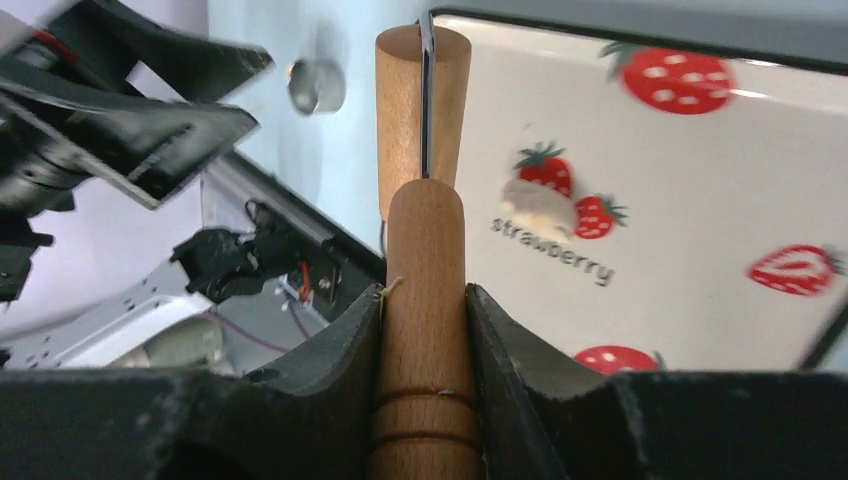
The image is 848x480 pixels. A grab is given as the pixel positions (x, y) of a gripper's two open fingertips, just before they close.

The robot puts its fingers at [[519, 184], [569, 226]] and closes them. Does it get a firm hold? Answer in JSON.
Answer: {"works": false, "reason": "too_narrow"}

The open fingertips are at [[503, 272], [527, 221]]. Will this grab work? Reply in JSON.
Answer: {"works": false, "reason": "finger_hits_object"}

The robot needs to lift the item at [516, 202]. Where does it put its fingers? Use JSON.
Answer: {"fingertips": [[532, 237], [553, 173]]}

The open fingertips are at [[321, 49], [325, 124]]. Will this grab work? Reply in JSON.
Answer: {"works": true}

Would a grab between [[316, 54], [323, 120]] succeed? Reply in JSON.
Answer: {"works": true}

